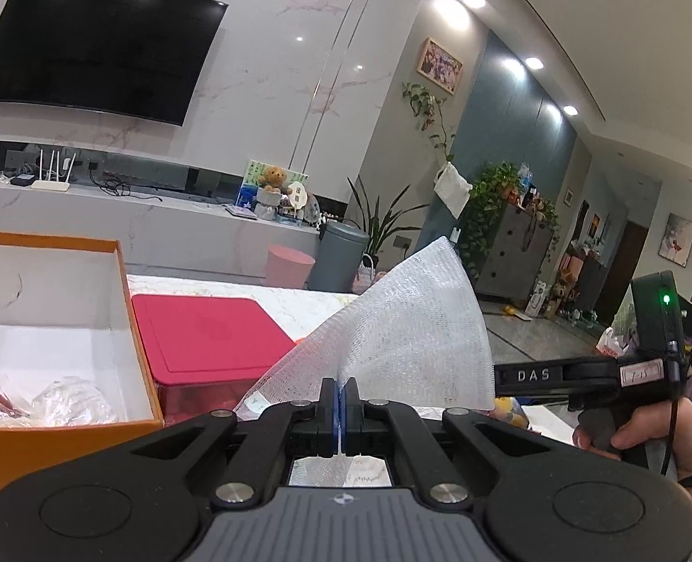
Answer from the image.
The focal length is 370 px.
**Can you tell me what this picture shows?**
A black gripper holds a translucent white bubble-wrap-like sheet in a living room, with an orange-edged box and a red-lidded container nearby and a TV, plants and a teddy bear in the background.

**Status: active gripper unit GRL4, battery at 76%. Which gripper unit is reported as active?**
GRL4

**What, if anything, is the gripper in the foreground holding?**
A translucent white bubble-wrap-like sheet

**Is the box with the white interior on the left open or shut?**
Open

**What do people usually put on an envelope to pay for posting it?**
A postage stamp

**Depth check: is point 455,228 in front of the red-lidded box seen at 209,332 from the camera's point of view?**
No

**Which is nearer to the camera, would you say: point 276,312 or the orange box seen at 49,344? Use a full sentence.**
Of point 276,312 and the orange box seen at 49,344, nearest the camera position is the orange box seen at 49,344.

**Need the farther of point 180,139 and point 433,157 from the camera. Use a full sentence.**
Comparing point 180,139 with point 433,157, the object at greater depth is point 433,157.

